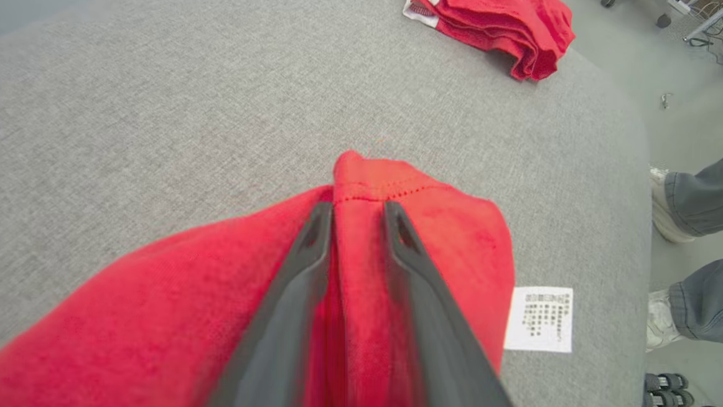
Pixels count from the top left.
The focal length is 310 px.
- what depth is the spot at pixel (549,240) at
I need it in cm.
- 20.0 cm.
- Could you estimate how far the spot at pixel (76,130) is from the camera (cm)?
- 14.2 cm.
- Camera distance of the spot at pixel (612,367) (cm)?
- 18.1 cm.
- Let me know the depth of the spot at pixel (309,84). I need it in cm.
- 19.7 cm.
- What's the depth of the spot at pixel (443,175) in this frame (cm)?
- 19.5 cm.
- How far is the spot at pixel (76,130) to the spot at pixel (549,240) (cm)?
- 27.9 cm.
